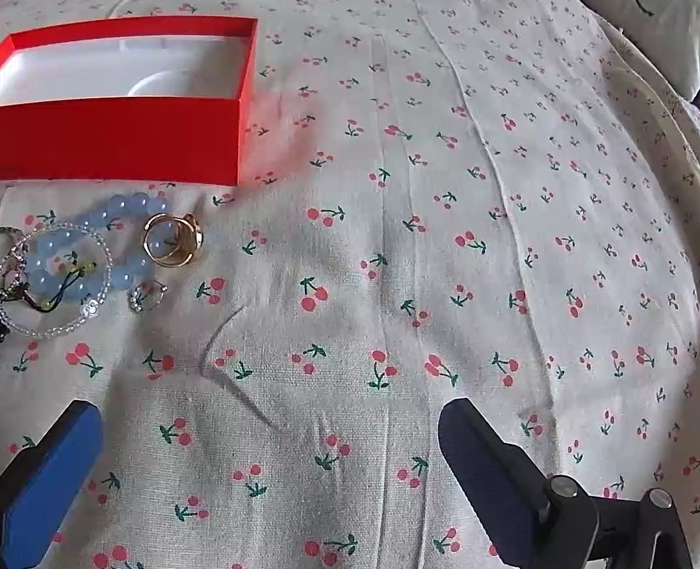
### Which of point (x=473, y=36) or point (x=130, y=394) is the shorter distance from the camera?
point (x=130, y=394)

### What distance separates point (x=429, y=47) from the camera?
0.311 m

### how far away is point (x=348, y=216) from the camera in this shot
0.201 m

### Find the depth of point (x=47, y=66).
0.175 m

### What's the camera depth reading for point (x=334, y=195)?
0.204 m

### From where this photo was taken, how far away is point (x=582, y=433)?
0.170 m

